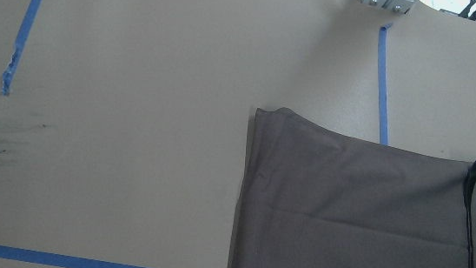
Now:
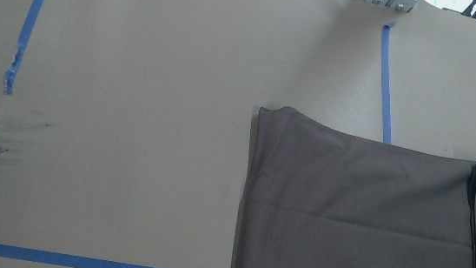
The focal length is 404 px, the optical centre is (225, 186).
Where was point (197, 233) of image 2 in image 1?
[194, 234]
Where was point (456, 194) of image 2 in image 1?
[452, 195]
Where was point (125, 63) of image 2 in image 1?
[122, 65]
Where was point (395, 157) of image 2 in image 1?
[392, 159]
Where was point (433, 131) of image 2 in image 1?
[429, 133]
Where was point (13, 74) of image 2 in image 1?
[10, 75]
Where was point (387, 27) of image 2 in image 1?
[384, 28]
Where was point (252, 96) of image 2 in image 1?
[249, 97]
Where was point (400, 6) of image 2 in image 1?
[397, 8]
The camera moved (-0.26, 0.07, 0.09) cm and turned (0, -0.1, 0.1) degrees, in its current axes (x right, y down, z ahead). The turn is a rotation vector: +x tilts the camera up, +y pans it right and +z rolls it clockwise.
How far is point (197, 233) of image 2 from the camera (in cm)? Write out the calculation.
Match in image 1: (194, 234)
Lens distortion: small
With the camera's turn undone = (194, 234) rotated by (0, 0.1, -0.1) degrees = (195, 234)
Shift in x = 195 - 197 = -2 px, too small to triangulate
Depth ≈ 37.4 cm
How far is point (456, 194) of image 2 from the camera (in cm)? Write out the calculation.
Match in image 1: (452, 195)
Lens distortion: small
With the camera's turn undone = (452, 195) rotated by (0, 0.1, -0.1) degrees = (453, 195)
Shift in x = 453 - 456 = -3 px, too small to triangulate
Depth ≈ 44.4 cm
